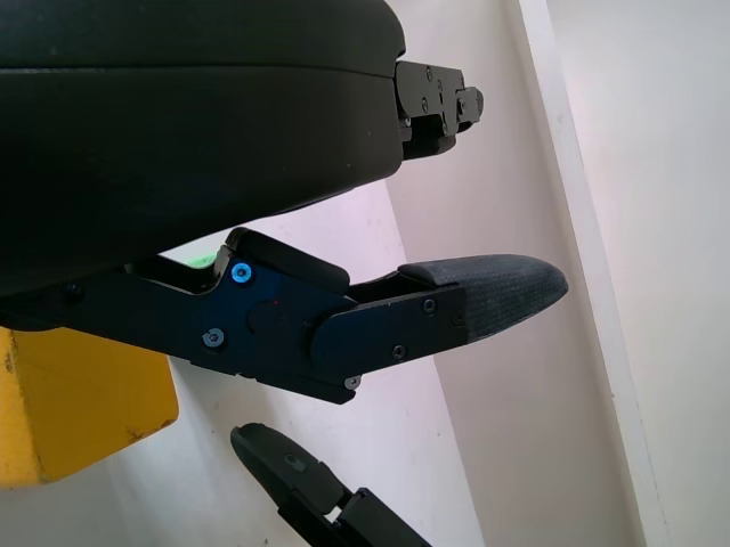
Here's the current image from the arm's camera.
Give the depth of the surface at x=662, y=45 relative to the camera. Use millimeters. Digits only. 462
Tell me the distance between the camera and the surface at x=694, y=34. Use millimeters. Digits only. 450
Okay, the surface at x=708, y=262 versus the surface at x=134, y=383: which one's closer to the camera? surface at x=134, y=383
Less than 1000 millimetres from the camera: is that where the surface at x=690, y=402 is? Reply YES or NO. YES
